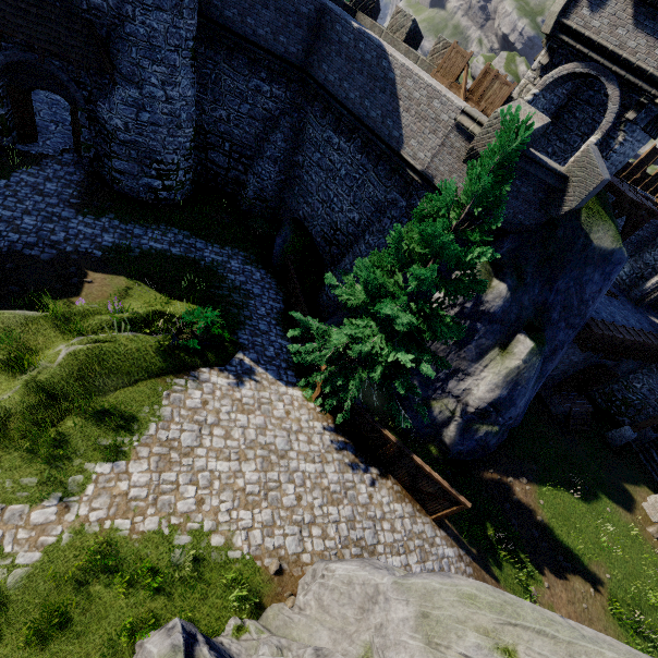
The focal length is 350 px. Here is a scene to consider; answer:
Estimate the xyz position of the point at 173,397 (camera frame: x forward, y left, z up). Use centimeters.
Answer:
(1005, 445, -195)

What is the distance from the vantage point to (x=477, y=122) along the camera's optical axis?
39.8 feet

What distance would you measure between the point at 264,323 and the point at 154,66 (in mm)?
11638

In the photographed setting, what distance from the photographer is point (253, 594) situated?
7916 millimetres

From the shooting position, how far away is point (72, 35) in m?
13.5

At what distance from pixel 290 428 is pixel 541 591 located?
495 inches

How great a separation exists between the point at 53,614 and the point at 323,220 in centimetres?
1767

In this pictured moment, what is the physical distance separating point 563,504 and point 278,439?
15512 mm

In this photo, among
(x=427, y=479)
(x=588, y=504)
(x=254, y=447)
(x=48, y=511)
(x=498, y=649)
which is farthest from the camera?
(x=588, y=504)

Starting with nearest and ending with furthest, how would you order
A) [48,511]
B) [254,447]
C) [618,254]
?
1. [48,511]
2. [254,447]
3. [618,254]

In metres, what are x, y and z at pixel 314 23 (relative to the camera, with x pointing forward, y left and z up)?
(15.35, 0.65, 13.53)

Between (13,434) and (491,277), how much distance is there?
51.4ft

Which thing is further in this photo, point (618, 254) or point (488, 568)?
point (618, 254)

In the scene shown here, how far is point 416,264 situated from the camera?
33.6 ft

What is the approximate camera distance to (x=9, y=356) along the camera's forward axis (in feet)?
29.0

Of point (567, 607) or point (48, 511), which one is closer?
point (48, 511)

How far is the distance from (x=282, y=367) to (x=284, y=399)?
1.56 m

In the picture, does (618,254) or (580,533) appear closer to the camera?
(618,254)

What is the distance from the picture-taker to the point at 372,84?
1444 centimetres

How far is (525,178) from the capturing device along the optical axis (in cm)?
1240

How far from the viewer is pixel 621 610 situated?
578 inches

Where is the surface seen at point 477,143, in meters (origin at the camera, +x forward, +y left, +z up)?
(11.73, -5.04, 6.30)

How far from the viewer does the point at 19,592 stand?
6527 millimetres
